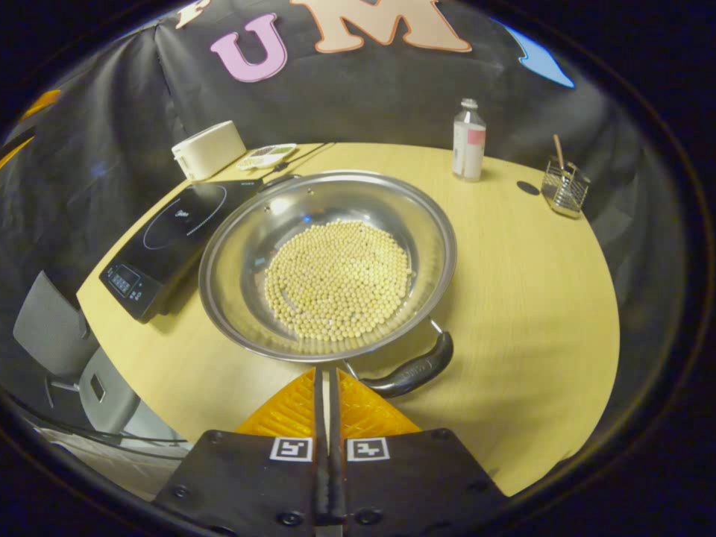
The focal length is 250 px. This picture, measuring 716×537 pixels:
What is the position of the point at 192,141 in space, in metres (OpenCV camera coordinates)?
(-0.434, -0.407, 0.451)

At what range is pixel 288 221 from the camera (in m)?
0.321

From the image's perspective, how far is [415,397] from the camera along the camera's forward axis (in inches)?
7.40

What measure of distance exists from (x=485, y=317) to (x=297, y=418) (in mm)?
227

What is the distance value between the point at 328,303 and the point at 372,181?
0.182m

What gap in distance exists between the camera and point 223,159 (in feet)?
1.891

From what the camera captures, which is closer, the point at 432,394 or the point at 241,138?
the point at 432,394

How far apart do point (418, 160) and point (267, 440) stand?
1.908 feet

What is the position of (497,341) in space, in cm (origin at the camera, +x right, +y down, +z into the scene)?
(15.3, 8.5, 21.5)

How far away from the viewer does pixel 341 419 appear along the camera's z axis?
8.7cm

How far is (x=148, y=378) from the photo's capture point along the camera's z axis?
193 mm

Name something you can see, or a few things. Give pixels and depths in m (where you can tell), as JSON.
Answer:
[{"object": "wire holder", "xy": [564, 187]}, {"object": "black induction cooktop", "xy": [174, 236], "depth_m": 0.301}, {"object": "white toaster", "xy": [209, 149], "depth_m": 0.514}, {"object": "small divided dish", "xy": [267, 156], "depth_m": 0.554}, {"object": "grey chair", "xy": [63, 335]}, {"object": "steel pot", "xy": [233, 247], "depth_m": 0.267}]

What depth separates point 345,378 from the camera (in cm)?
12.9

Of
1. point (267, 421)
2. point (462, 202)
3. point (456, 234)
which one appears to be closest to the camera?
point (267, 421)

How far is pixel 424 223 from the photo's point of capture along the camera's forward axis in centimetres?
26.1

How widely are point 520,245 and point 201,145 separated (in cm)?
78.2

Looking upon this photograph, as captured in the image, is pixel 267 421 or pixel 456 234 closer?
pixel 267 421

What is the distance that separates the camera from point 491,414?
0.163 m
